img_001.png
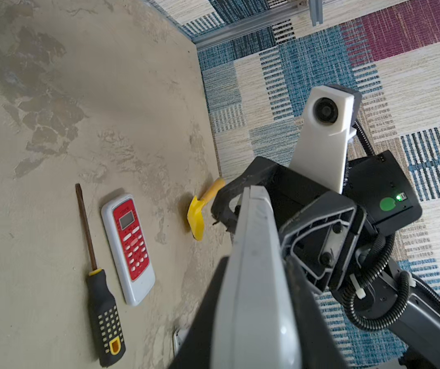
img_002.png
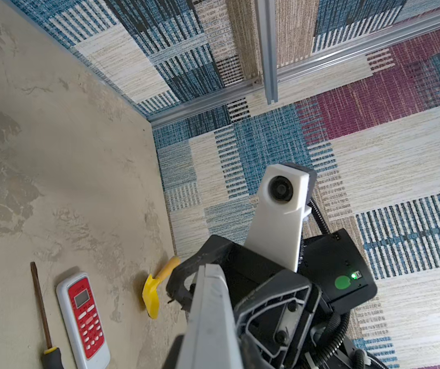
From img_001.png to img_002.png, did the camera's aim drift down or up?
up

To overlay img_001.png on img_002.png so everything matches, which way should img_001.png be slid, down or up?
down

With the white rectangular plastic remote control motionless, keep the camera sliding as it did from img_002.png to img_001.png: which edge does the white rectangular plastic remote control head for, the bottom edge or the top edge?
the top edge

